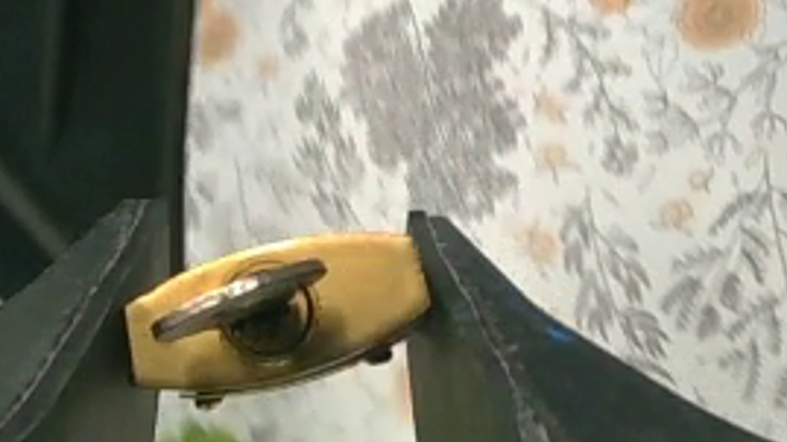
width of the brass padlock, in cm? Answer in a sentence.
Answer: The width of the brass padlock is 1.4cm.
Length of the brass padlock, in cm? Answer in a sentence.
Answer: Measured along its longest side, the brass padlock is about 3.1cm.
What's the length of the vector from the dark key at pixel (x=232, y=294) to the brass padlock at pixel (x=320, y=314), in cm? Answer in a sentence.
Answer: The brass padlock lies at a distance from the dark key of about 0.9cm.
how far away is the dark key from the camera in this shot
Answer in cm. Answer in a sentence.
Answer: The distance between the lens and the dark key is 10.8cm.
